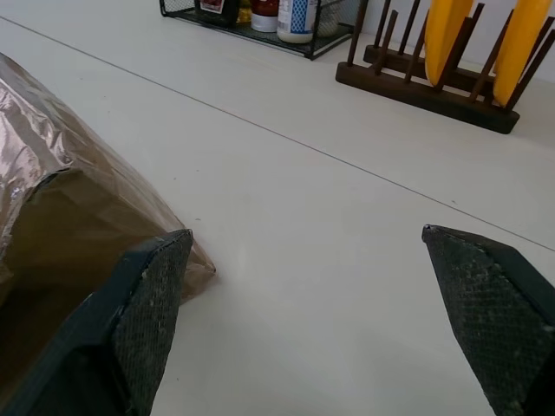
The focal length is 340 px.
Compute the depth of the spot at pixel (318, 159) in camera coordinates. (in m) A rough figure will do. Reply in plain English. It's about 0.30 metres away.
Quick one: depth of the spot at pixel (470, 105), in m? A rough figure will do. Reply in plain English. Approximately 0.37 metres.
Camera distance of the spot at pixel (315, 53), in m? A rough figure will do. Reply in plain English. I'd estimate 0.50 metres.
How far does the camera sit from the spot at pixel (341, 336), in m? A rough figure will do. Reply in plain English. I'd say 0.17 metres.
